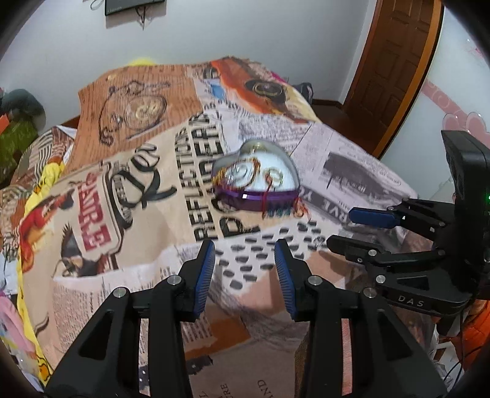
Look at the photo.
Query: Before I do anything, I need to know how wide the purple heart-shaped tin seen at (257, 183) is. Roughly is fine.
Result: Approximately 0.09 m
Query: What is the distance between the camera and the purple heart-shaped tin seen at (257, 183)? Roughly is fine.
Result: Approximately 0.20 m
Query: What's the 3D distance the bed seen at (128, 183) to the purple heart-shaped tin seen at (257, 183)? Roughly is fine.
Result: Approximately 0.18 m
